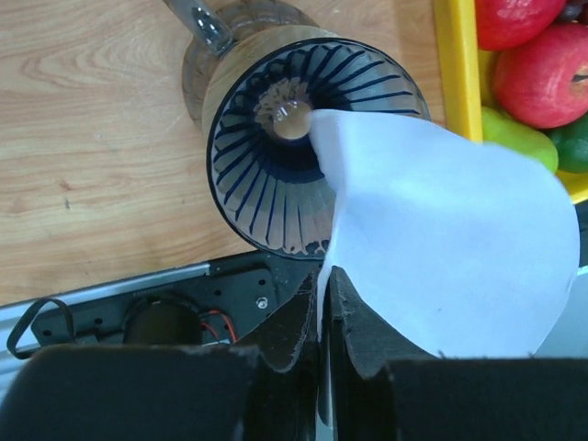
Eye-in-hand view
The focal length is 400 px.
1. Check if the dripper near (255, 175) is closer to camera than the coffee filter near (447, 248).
no
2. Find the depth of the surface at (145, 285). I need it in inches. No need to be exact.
Estimated at 14 inches.
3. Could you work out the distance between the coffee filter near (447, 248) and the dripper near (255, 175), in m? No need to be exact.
Somewhere around 0.09 meters.
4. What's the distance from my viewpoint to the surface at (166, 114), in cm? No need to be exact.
That's 30 centimeters.
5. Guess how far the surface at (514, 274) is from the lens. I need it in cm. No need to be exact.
About 15 centimeters.
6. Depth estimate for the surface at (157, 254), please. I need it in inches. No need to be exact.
Estimated at 14 inches.
